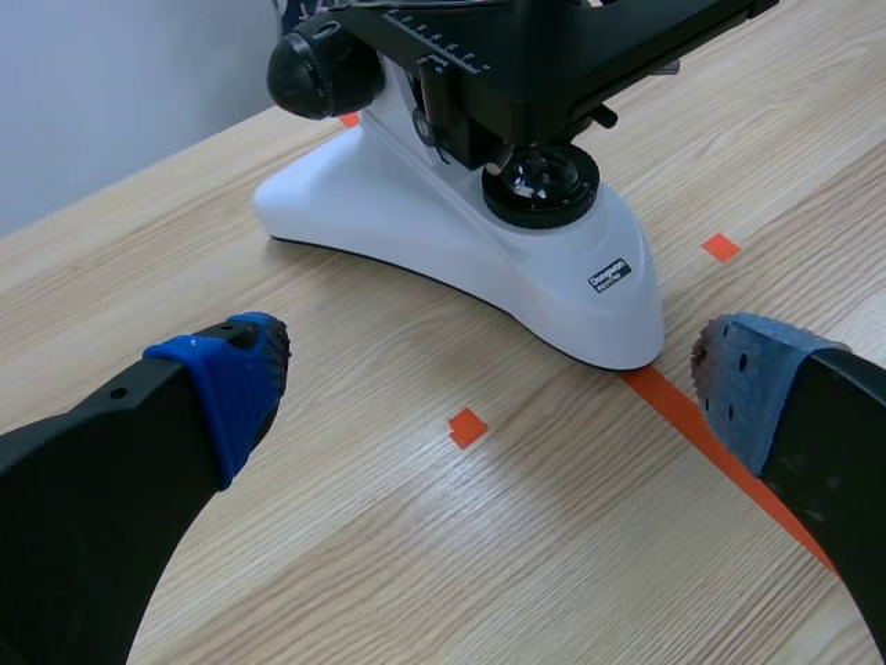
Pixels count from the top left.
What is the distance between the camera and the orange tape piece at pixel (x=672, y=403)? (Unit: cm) 30.7 centimetres
